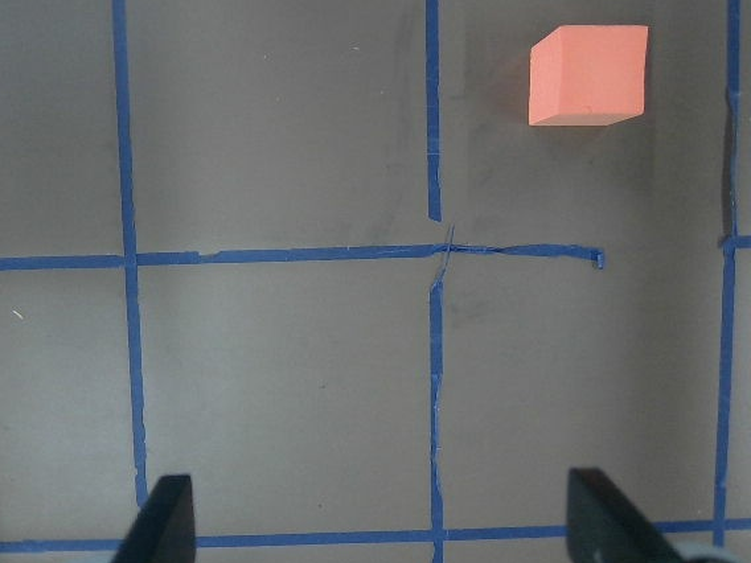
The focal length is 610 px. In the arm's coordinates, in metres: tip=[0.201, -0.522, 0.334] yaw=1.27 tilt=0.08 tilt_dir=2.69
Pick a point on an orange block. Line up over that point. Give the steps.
Orange block: pixel (586, 73)
Going straight down, the gripper lands at: (344, 328)
Error right in the picture ≈ 0.167 m
Error up in the picture ≈ 0.181 m
Picture right, in the arm's axes = (cos(yaw), sin(yaw)) = (cos(1.27), sin(1.27)) = (0.296, 0.955)
Picture up, in the arm's axes = (-sin(yaw), cos(yaw)) = (-0.955, 0.296)
Move = error right × picture right + error up × picture up = 0.167 × (0.296, 0.955) + 0.181 × (-0.955, 0.296) = (-0.123, 0.213) m
Goal = tip + move = (0.201, -0.522) + (-0.123, 0.213) = (0.078, -0.309) m
Distance to move = √((-0.123)² + 0.213²) = 0.246 m
Lined up to begin with (within 0.02 m)? 0.246 ≥ 0.02, so no
